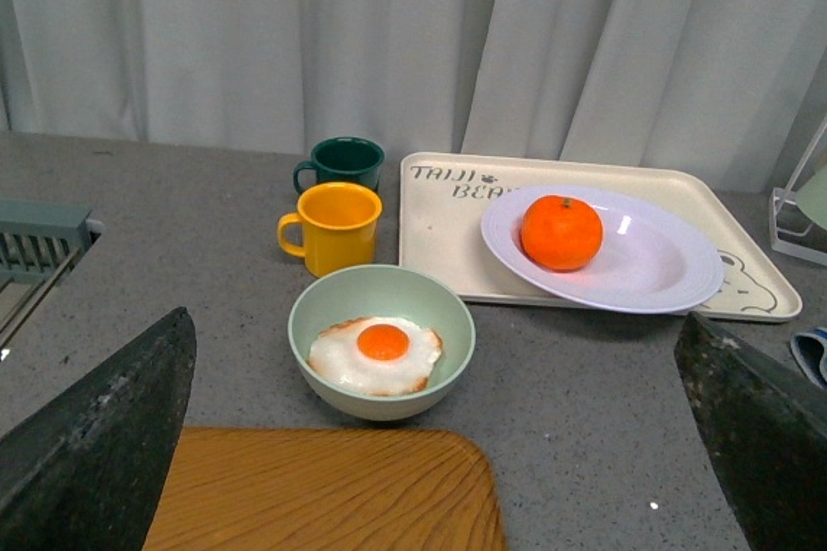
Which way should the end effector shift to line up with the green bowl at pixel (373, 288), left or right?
The green bowl at pixel (373, 288)? left.
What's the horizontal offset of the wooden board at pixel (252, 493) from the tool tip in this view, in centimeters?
About 8.6 centimeters to the left, I think.
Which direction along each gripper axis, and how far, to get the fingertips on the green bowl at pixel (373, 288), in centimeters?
Move the gripper 1.3 centimeters to the left, 21.3 centimeters down and 30.1 centimeters forward.
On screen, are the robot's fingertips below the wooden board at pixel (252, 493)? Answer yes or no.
No.
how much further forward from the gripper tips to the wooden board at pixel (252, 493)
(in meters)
0.139 meters along the approach axis.
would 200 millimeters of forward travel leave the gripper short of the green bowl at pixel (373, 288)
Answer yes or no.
yes
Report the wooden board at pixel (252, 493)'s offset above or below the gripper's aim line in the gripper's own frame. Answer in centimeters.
The gripper should go 24.6 centimeters down.
